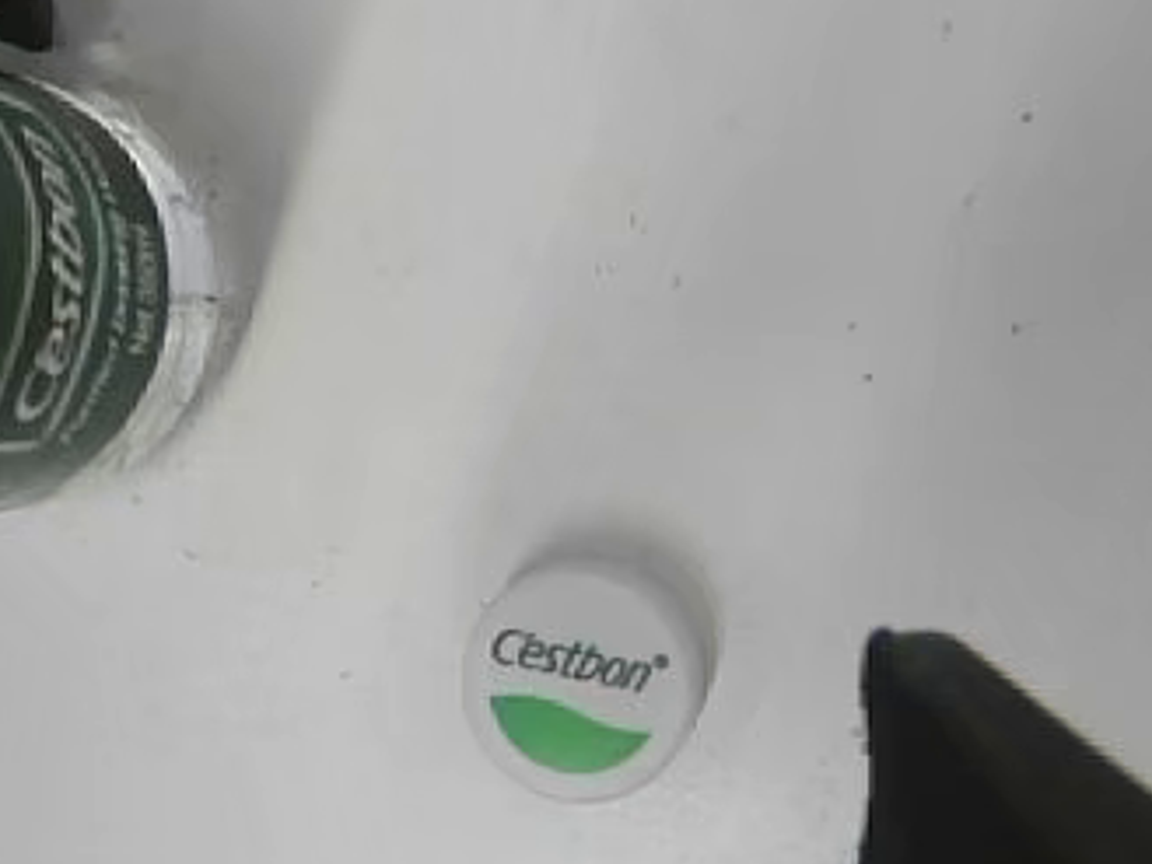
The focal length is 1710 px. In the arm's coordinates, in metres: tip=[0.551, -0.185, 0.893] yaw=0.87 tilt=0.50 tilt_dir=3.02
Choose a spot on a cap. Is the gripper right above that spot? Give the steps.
Cap: pixel (597, 669)
Where the gripper would land: (639, 598)
Error right in the picture ≈ -0.004 m
Error up in the picture ≈ -0.009 m
Picture right, in the arm's axes = (cos(yaw), sin(yaw)) = (cos(0.87), sin(0.87)) = (0.645, 0.764)
Picture up, in the arm's axes = (-sin(yaw), cos(yaw)) = (-0.764, 0.645)
Move = error right × picture right + error up × picture up = -0.004 × (0.645, 0.764) + (-0.009) × (-0.764, 0.645) = (0.004, -0.009) m
Goal = tip + move = (0.551, -0.185) + (0.004, -0.009) = (0.555, -0.194) m
Length of the move = √(0.004² + (-0.009)²) = 0.010 m
Lined up (within 0.02 m)? 0.010 < 0.02, so yes
